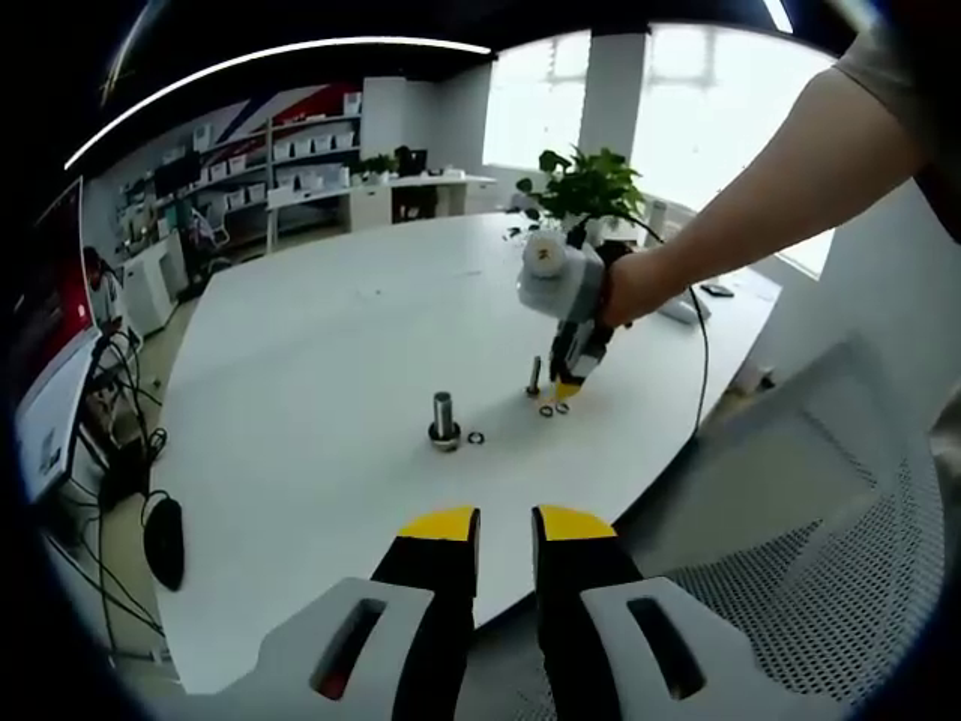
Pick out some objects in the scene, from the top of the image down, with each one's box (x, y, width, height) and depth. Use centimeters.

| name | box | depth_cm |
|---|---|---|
| computer monitor | [395, 146, 31, 31] | 320.5 |
| green potted plant | [509, 147, 135, 96] | 85.6 |
| white cabinet | [345, 186, 47, 45] | 263.0 |
| white desk | [153, 215, 626, 477] | 38.2 |
| metal bolt | [428, 392, 33, 60] | 32.6 |

